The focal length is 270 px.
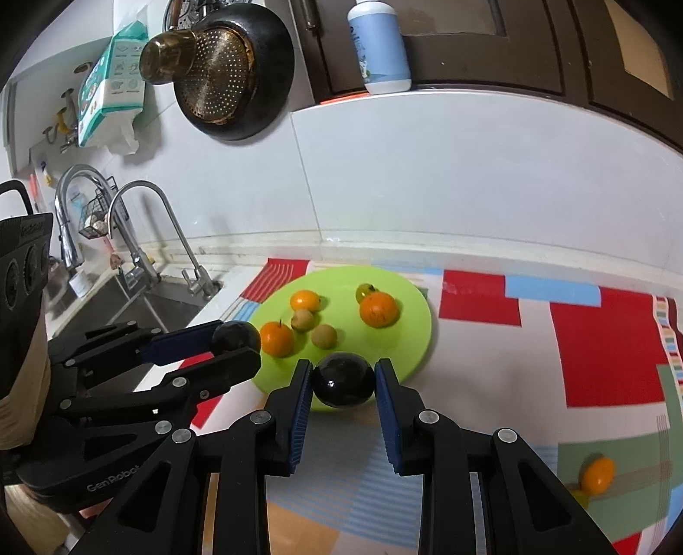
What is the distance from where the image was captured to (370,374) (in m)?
0.106

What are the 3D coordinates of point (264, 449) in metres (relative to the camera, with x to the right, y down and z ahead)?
(-0.022, 0.049, 0.063)

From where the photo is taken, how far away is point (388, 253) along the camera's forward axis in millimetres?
362

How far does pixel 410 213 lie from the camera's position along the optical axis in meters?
0.332

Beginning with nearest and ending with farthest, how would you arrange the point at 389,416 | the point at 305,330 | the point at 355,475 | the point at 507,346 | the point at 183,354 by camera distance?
the point at 389,416
the point at 183,354
the point at 355,475
the point at 507,346
the point at 305,330

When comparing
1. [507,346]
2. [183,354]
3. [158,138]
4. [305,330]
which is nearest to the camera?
[183,354]

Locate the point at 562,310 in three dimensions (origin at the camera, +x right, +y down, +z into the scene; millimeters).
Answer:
(277, 36, 248)

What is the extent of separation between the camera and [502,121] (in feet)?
0.702

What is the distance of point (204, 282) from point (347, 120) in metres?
0.362

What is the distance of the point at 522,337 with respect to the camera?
0.791 ft

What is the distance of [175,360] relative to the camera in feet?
0.432

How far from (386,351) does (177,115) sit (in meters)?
0.514

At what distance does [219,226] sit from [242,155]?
0.571ft

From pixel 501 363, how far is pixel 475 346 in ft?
0.114

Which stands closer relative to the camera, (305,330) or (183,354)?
(183,354)

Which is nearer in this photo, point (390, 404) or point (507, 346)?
point (390, 404)

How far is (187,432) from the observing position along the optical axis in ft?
0.199

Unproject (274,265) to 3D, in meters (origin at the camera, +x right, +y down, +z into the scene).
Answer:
(-0.111, -0.020, 0.434)

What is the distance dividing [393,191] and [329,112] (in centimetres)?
13.0

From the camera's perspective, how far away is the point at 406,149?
28.3 centimetres

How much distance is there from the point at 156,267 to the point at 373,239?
62.4 centimetres

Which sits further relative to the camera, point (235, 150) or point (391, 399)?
point (235, 150)

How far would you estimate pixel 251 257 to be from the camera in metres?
0.478
